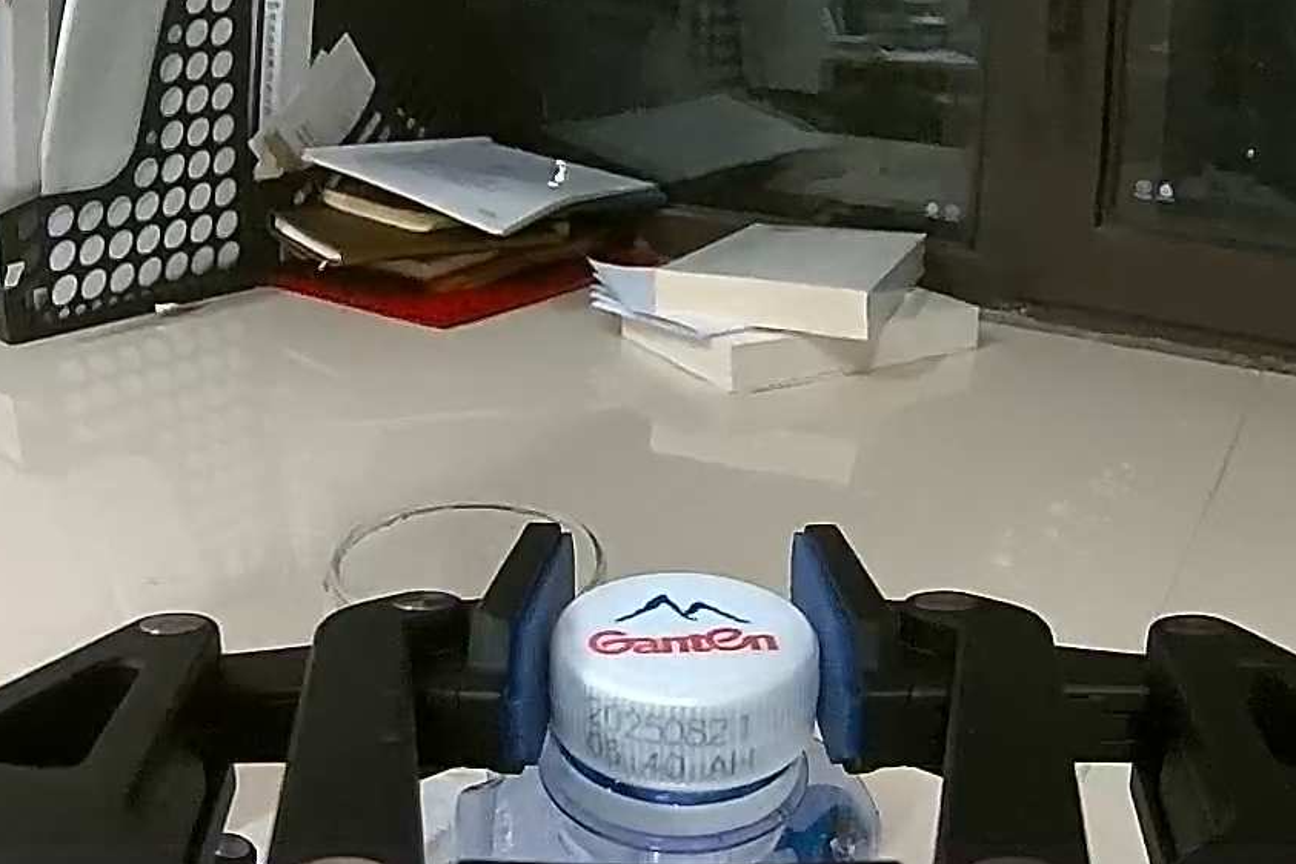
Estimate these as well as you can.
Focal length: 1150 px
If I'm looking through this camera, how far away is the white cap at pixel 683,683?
Approx. 100 mm.
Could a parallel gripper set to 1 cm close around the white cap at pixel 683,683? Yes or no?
No.
